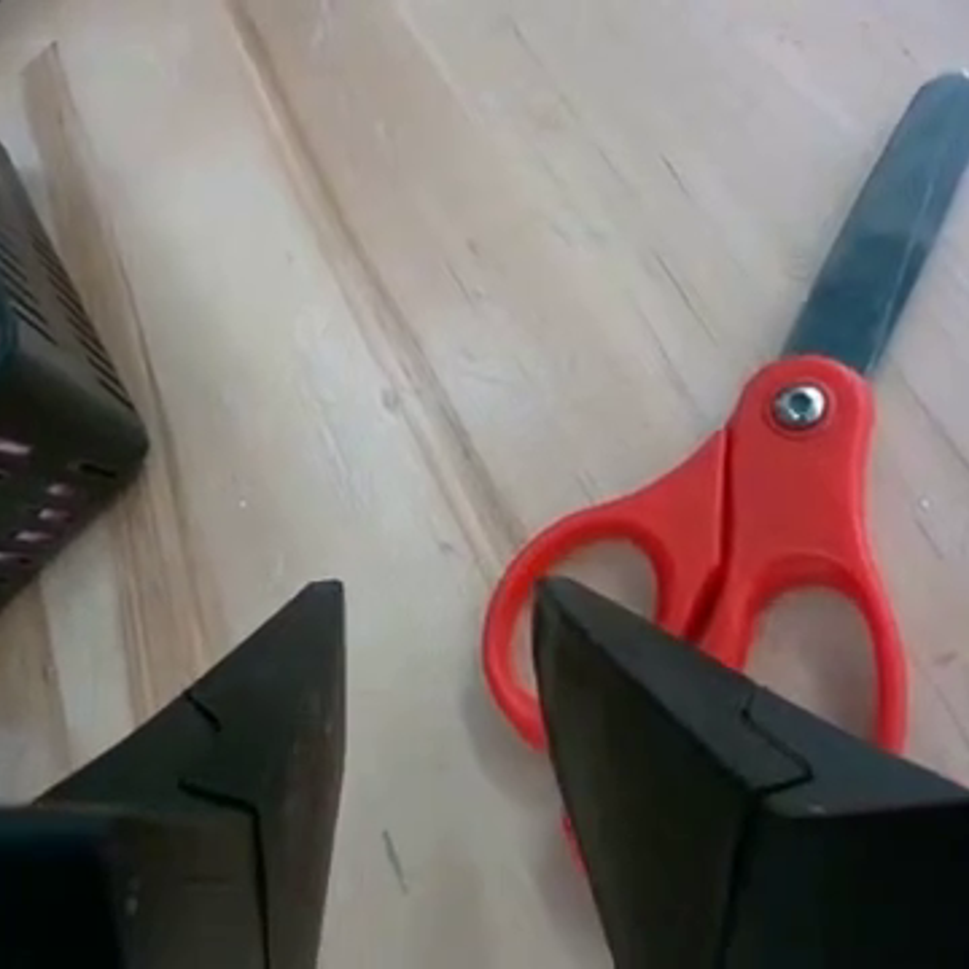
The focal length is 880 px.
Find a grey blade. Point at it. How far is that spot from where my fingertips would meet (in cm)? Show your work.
Where the fingertips would meet: pixel (458, 632), depth ≈ 10.9 cm
Grey blade: pixel (889, 232), depth ≈ 12.3 cm
Forward = object depth - fingertip depth = 12.3 - 10.9 = 1.4 cm
Right of the fingertips ≈ 6.3 cm
Down from the fingertips ≈ -5.4 cm
Straight-line distance = sqrt(forward^2 + right^2 + down^2) = sqrt(1.4^2 + 6.3^2 + (-5.4)^2) = 8.4 cm
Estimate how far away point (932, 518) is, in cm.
11.3
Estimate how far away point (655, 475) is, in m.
0.132
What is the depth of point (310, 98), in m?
0.195
